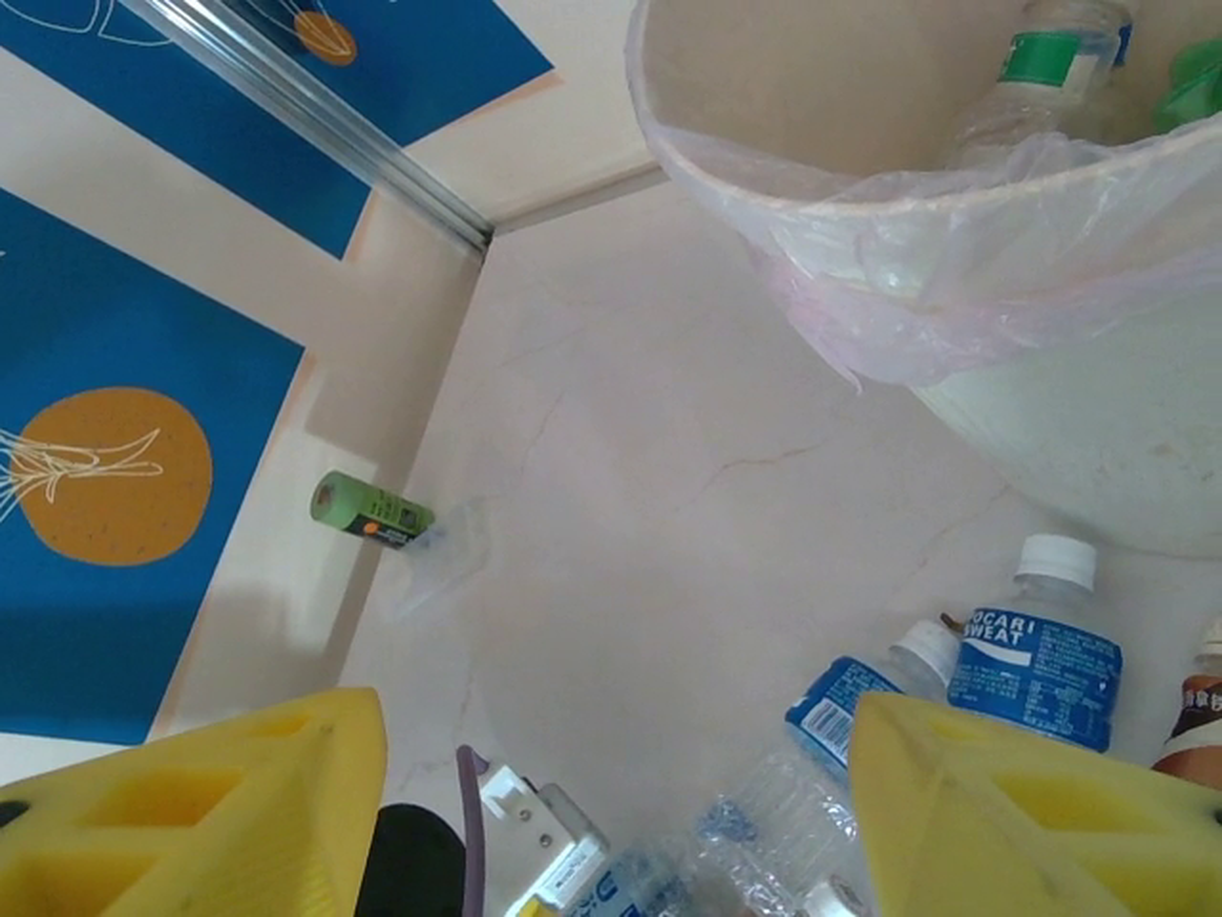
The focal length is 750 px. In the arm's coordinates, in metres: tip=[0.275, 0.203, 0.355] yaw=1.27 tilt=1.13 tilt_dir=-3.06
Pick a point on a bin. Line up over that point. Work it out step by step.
Bin: at (1037, 291)
Spot straight below the gripper: (1101, 851)
Offset right in the image ≈ 0.058 m (measured in the arm's xy plane; from this camera angle, the point appears left of the landing spot)
Offset up in the image ≈ 0.091 m
Image right, in the arm's axes = (cos(yaw), sin(yaw)) = (cos(1.27), sin(1.27)) = (0.296, 0.955)
Image up, in the arm's axes = (-sin(yaw), cos(yaw)) = (-0.955, 0.296)
Move = offset right × image right + offset up × image up = 0.058 × (0.296, 0.955) + 0.091 × (-0.955, 0.296) = (-0.070, 0.082) m
Goal = tip + move = (0.275, 0.203) + (-0.070, 0.082) = (0.205, 0.285) m
Distance to move = √((-0.070)² + 0.082²) = 0.108 m
Lined up already (within 0.02 m)? 0.108 ≥ 0.02, so no
